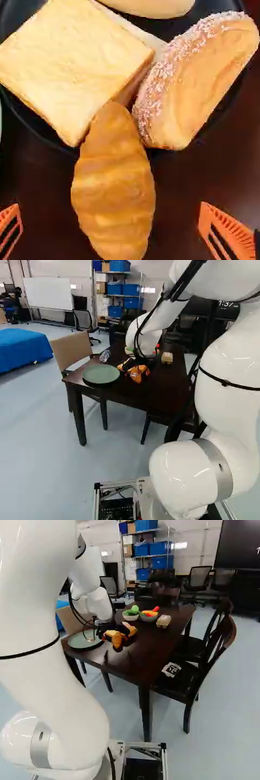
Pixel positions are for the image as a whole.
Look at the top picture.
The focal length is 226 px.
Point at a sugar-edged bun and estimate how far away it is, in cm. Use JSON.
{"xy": [200, 79], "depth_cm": 17.5}
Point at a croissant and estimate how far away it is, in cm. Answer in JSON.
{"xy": [115, 196], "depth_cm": 16.3}
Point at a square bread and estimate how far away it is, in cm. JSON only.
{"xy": [64, 60], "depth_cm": 19.7}
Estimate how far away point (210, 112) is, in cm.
17.9
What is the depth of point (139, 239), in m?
0.176
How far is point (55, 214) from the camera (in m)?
0.217
